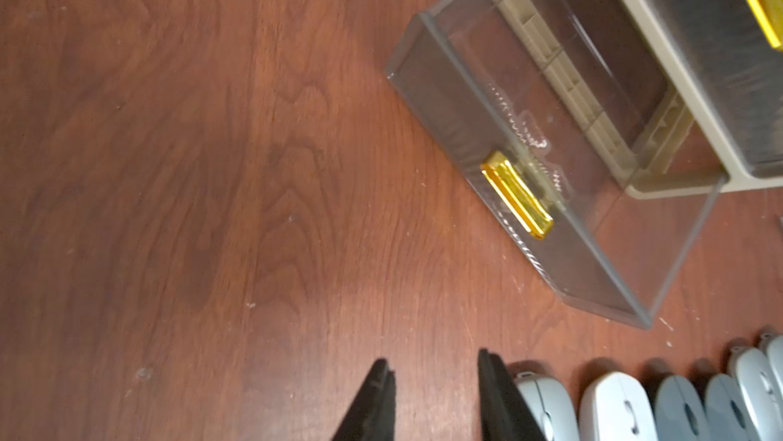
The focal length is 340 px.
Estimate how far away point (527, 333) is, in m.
0.223
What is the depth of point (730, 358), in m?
0.302
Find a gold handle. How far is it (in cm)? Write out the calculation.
Pixel: (499, 171)
Opposite edges: (488, 157), (546, 233)
Span in the image = sqrt((546 - 488)^2 + (233 - 157)^2) = 96 px
True span: about 4.6 cm
Distance = focal length * true span / span in the image = 340 * 4.6 / 96 = 16.3 cm
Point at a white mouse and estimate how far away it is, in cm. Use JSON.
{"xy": [618, 432], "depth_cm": 21.9}
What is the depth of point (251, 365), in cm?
15.8
